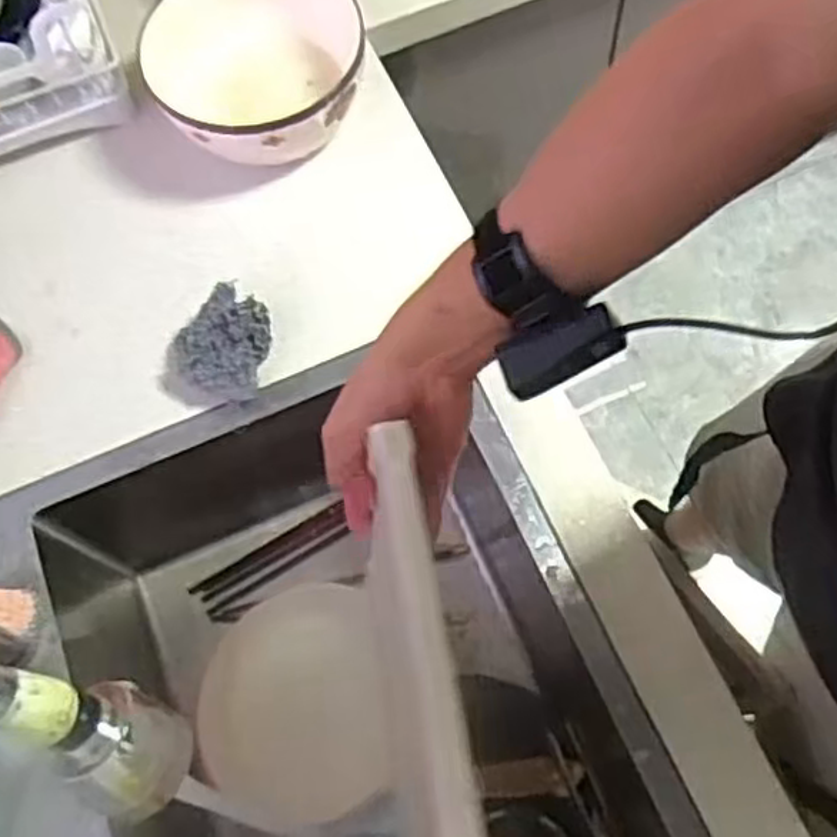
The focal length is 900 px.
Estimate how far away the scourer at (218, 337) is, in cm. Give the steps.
Opposite edges: (219, 283), (218, 407)
Physical size ~ 10.3 cm
Apparent size = sqrt((219 - 218)**2 + (407 - 283)**2) = 124 px
Distance = focal length * physical size / apparent size = 900 * 10.3 / 124 = 74.8 cm
